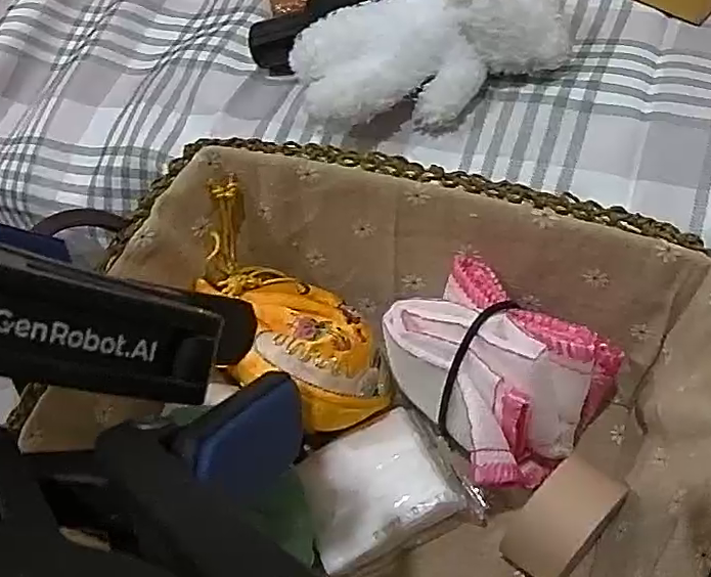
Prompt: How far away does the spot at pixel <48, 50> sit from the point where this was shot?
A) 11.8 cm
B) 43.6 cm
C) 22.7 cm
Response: B

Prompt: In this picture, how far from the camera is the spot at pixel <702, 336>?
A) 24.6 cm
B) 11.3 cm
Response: A

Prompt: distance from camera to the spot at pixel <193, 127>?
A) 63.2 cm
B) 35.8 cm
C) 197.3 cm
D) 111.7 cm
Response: B

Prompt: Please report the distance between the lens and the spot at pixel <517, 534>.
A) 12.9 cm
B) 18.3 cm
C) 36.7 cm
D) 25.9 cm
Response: D

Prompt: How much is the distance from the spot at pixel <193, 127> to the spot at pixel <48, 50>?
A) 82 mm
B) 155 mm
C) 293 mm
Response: B

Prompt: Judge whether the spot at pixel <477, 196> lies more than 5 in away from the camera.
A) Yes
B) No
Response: A

